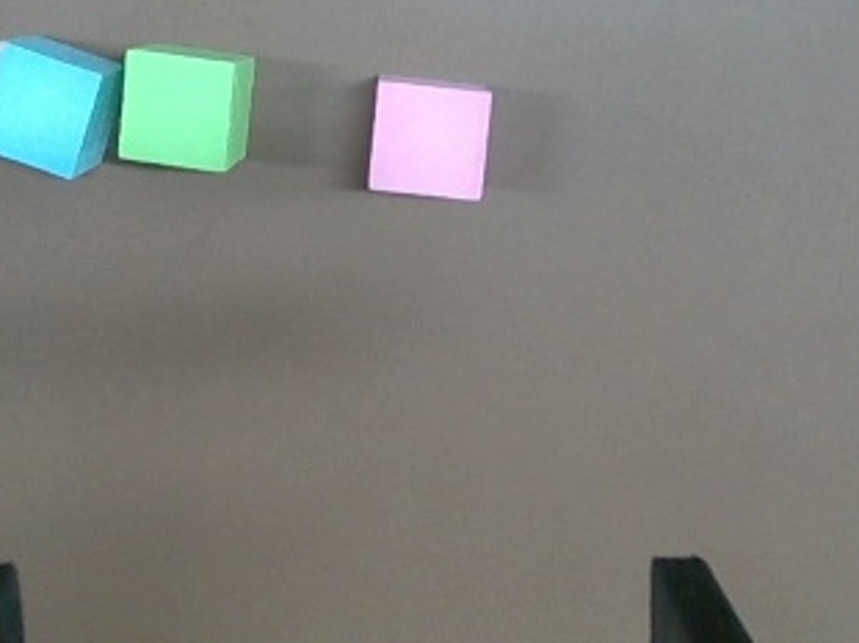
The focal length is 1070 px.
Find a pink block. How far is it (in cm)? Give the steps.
Pixel: (432, 125)
Endpoints: (372, 133), (488, 145)
Apparent size = √((488 - 372)² + (145 - 133)²) = 117 px
True size ≈ 6.3 cm
Distance from the camera = focal length · true size / apparent size = 1070 · 6.3 / 117 = 57.6 cm
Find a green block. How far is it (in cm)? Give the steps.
Pixel: (186, 97)
Endpoints: (181, 165), (191, 50)
Apparent size = √((191 - 181)² + (165 - 50)²) = 115 px
True size ≈ 6.2 cm
Distance from the camera = focal length · true size / apparent size = 1070 · 6.2 / 115 = 57.7 cm
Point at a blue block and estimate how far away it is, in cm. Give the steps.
Pixel: (51, 106)
Endpoints: (30, 163), (69, 48)
Apparent size = √((69 - 30)² + (163 - 48)²) = 121 px
True size ≈ 6.6 cm
Distance from the camera = focal length · true size / apparent size = 1070 · 6.6 / 121 = 58.4 cm
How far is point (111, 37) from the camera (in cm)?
63.0
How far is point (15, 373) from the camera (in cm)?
66.5
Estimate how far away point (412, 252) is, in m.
0.651
